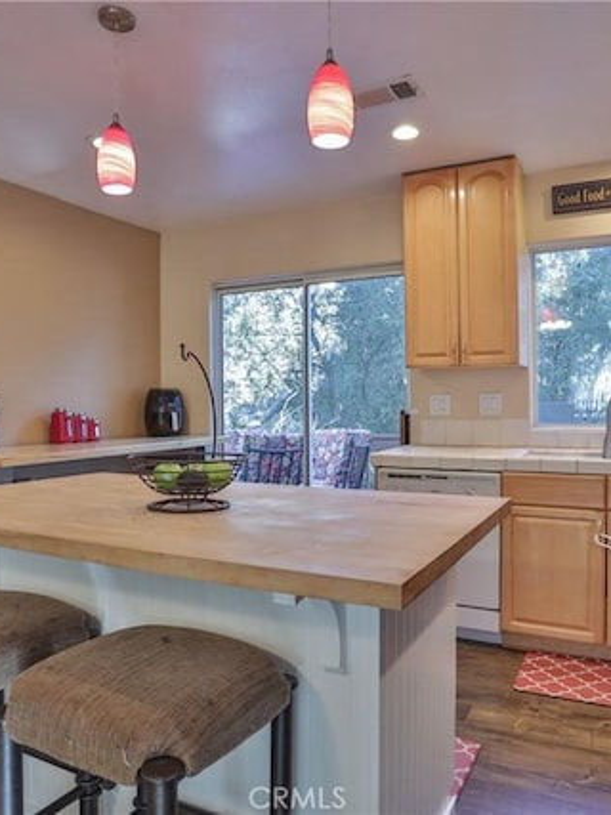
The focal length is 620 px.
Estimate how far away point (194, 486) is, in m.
1.585
